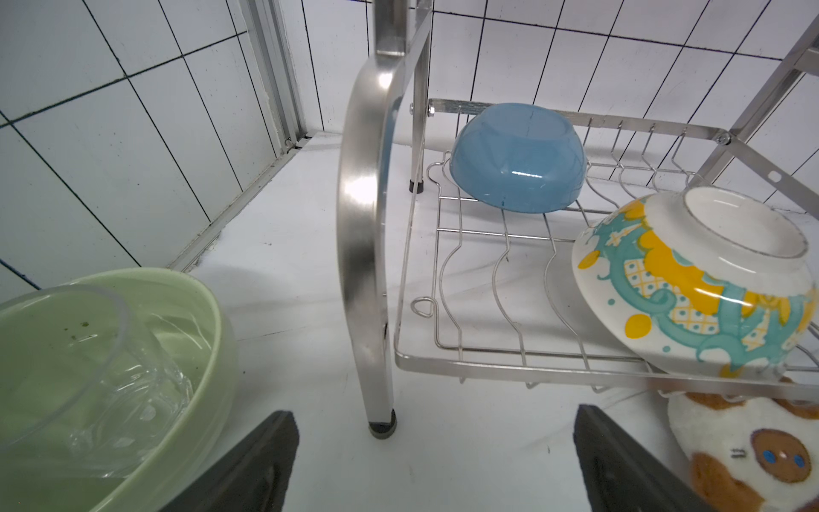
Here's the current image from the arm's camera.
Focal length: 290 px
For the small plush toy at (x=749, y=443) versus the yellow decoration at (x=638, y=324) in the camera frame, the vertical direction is down.
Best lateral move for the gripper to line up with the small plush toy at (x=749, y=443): right.
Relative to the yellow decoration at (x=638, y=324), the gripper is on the left.
